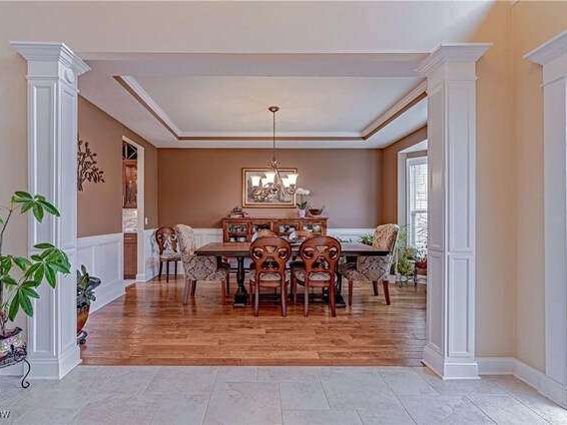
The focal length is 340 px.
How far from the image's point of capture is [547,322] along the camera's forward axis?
7.21 ft

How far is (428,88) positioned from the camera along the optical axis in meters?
2.64

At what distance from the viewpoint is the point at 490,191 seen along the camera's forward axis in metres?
2.47

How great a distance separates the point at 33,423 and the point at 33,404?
0.71 feet

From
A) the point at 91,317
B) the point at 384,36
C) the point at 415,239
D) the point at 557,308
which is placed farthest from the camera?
the point at 415,239

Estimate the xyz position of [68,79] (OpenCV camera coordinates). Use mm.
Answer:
(-1580, -979, 2418)

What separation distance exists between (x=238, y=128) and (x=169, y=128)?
1153mm

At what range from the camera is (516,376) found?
2.43 meters

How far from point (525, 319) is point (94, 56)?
364 centimetres

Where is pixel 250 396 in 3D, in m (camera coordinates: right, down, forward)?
(-0.21, 1.17, 2.12)

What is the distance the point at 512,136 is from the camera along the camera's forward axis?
2477 millimetres

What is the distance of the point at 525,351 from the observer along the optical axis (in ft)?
7.85

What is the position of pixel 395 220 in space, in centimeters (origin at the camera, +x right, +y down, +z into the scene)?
(199, 15, 603)

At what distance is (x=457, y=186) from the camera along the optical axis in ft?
7.94

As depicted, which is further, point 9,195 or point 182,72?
point 182,72

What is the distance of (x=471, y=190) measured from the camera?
7.97 ft

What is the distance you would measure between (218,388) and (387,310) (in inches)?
101

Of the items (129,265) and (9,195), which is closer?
(9,195)

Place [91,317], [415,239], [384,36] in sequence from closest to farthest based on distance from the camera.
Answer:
[384,36]
[91,317]
[415,239]

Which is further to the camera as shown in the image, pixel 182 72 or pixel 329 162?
pixel 329 162

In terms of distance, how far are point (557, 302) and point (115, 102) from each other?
4474 millimetres

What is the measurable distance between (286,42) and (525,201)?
2.04m

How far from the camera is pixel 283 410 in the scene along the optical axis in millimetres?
1977
